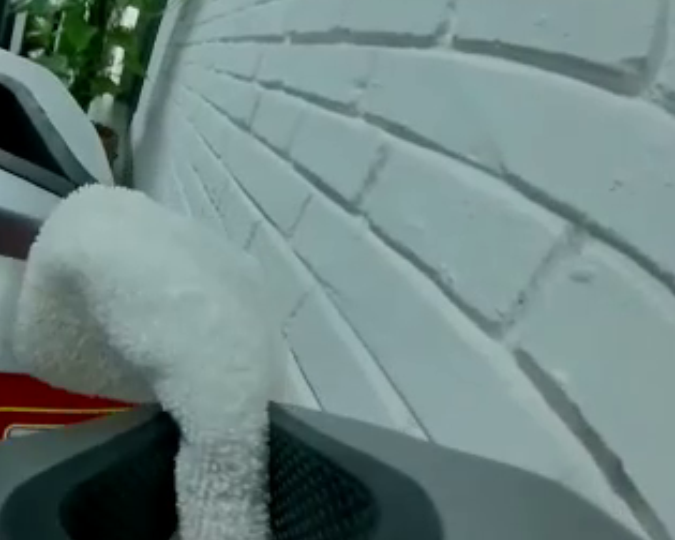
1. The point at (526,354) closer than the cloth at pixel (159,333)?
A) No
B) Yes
A
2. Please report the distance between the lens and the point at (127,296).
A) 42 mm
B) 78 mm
B
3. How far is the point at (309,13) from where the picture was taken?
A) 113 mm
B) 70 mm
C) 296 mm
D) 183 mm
C
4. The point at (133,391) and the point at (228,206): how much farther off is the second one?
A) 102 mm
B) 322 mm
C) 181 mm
B
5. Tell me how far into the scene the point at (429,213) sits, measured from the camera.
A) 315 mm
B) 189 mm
B
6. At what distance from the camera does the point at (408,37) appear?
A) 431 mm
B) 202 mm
B
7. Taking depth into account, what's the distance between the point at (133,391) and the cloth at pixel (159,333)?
27 mm.
